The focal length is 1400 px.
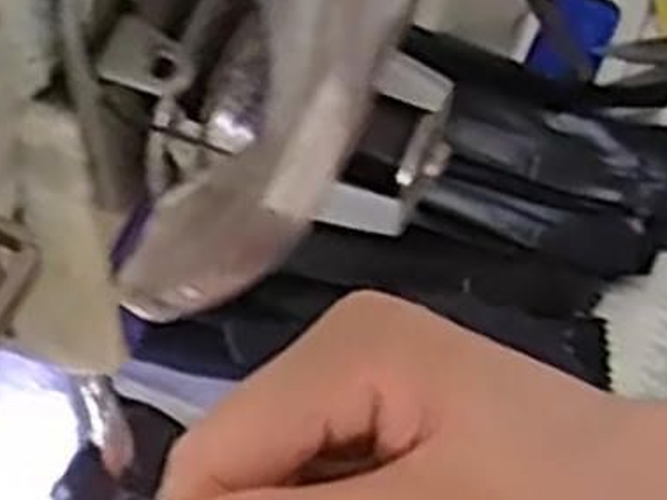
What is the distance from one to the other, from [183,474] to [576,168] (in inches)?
10.11

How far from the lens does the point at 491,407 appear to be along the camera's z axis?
27.1cm

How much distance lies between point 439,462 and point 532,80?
25.1 centimetres

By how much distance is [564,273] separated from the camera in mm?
480

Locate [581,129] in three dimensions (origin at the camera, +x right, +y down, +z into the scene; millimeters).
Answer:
(89, -43, 494)

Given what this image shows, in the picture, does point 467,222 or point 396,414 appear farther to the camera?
point 467,222

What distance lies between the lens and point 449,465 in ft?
0.888

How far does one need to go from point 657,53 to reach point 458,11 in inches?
3.57

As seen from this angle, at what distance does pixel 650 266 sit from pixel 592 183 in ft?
0.117

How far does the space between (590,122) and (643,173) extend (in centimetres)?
2.6

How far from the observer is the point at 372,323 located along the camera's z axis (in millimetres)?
274

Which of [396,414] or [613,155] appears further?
[613,155]

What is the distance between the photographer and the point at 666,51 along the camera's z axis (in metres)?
0.534

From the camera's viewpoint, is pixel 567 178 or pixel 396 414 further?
pixel 567 178

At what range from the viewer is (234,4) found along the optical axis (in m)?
0.151

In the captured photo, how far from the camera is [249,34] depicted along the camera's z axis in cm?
15.1

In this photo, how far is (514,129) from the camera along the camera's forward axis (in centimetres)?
49.0

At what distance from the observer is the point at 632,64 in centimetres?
53.5

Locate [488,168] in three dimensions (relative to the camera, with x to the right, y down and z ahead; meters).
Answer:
(0.054, -0.028, 0.485)

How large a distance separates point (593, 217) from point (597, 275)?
0.070 ft

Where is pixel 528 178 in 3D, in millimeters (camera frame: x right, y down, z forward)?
(69, -25, 487)
